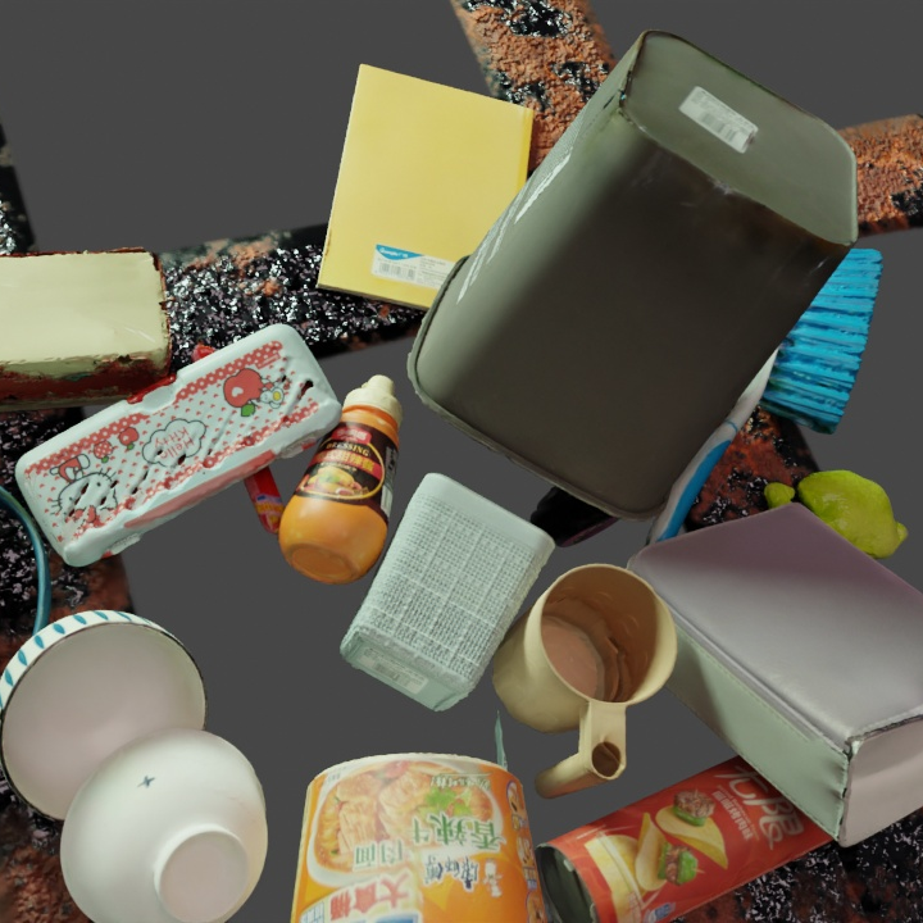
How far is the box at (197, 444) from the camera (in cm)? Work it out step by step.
Edge pixels: (36, 521), (319, 364)
Real span ≈ 20.3 cm
Span in pixels = √((319 - 36)² + (521 - 364)²) = 324 px
Focal length ≈ 1180 px
Distance = focal length · real span / span in pixels = 1180 · 20.3 / 324 = 73.9 cm
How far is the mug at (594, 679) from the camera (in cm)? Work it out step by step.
Edge pixels: (584, 565), (584, 789)
Real span ≈ 13.5 cm
Span in pixels = 789 - 565 = 224 px
Distance = focal length · real span / span in pixels = 1180 · 13.5 / 224 = 71.1 cm
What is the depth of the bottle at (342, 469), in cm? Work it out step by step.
Edge pixels: (393, 382), (291, 567)
Real span ≈ 13.7 cm
Span in pixels = √((393 - 291)² + (567 - 382)²) = 211 px
Distance = focal length · real span / span in pixels = 1180 · 13.7 / 211 = 76.6 cm
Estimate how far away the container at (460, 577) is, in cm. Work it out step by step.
Edge pixels: (496, 503), (393, 689)
Real span ≈ 13.0 cm
Span in pixels = √((496 - 393)² + (689 - 503)²) = 213 px
Distance = focal length · real span / span in pixels = 1180 · 13.0 / 213 = 72.0 cm
